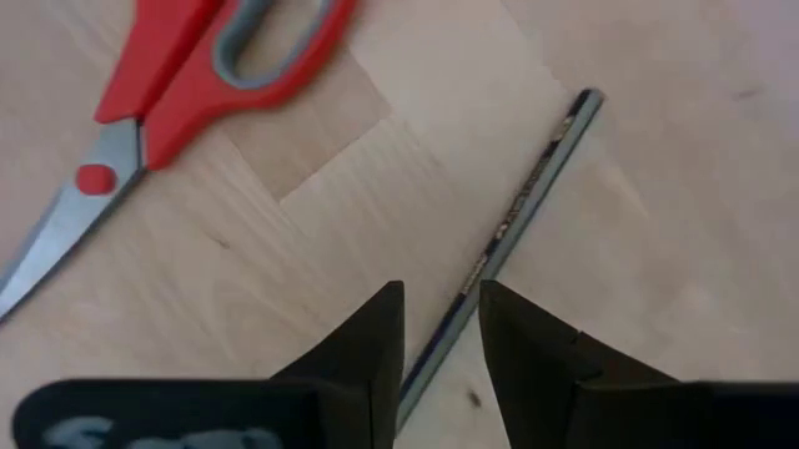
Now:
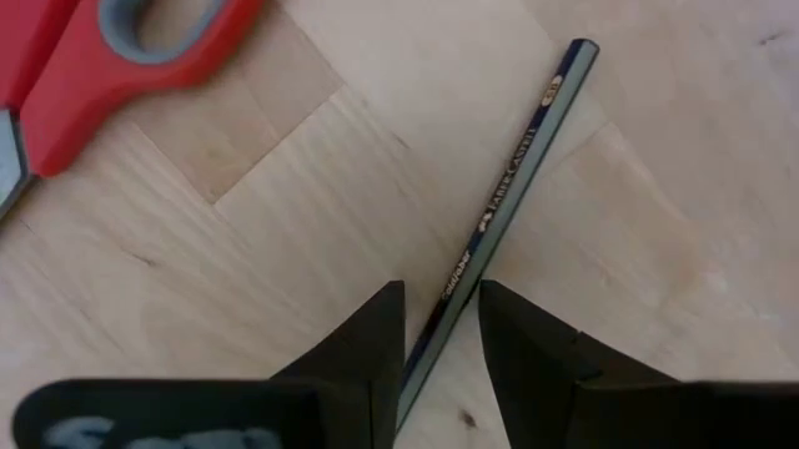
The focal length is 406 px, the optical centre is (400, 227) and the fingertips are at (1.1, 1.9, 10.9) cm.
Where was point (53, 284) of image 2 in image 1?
[147, 258]
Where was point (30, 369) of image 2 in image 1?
[120, 327]
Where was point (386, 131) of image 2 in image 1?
[423, 152]
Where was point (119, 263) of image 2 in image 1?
[200, 244]
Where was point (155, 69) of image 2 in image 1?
[246, 93]
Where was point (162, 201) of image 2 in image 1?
[240, 196]
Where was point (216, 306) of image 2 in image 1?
[274, 285]
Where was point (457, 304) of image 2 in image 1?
[474, 298]
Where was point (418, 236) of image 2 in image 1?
[445, 240]
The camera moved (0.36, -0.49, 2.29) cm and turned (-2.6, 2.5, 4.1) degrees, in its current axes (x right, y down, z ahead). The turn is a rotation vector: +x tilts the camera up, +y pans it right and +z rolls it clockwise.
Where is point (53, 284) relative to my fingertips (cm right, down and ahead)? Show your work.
Match in image 1: (147, 258)
Lens distortion: small
Corrected for the turn = (147, 258) rotated by (2.6, -2.5, -4.1) degrees = (125, 259)
Shift in x = 125 - 53 = 72 px
Pixels from centre = 125 - 400 = -275 px
Depth = (focal length * move right - pixels from centre * move ahead) / shift = (406 * 0.36 - (-275) * 2.29) / 72 = (146.16 - (-629.75)) / 72 = 775.91 / 72 = 10.8 cm
Right of the camera ~ -9.4 cm
Down from the camera ~ 1.6 cm
Offset = (right, down, depth) - fingertips = (-9.4, 1.6, 10.8) - (1.1, 1.9, 10.9) = (-10.5, -0.3, -0.1) cm
Would the fingertips close on that exact spot? no
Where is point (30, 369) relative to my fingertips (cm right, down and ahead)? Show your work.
Match in image 1: (120, 327)
Lens distortion: small
Corrected for the turn = (120, 327) rotated by (2.6, -2.5, -4.1) degrees = (104, 331)
Shift in x = 104 - 30 = 74 px
Pixels from centre = 104 - 400 = -296 px
Depth = (focal length * move right - pixels from centre * move ahead) / shift = (406 * 0.36 - (-296) * 2.29) / 74 = (146.16 - (-677.84)) / 74 = 824 / 74 = 11.1 cm
Right of the camera ~ -10.3 cm
Down from the camera ~ 3.9 cm
Offset = (right, down, depth) - fingertips = (-10.3, 3.9, 11.1) - (1.1, 1.9, 10.9) = (-11.4, 2.0, 0.2) cm
Would the fingertips close on that exact spot? no
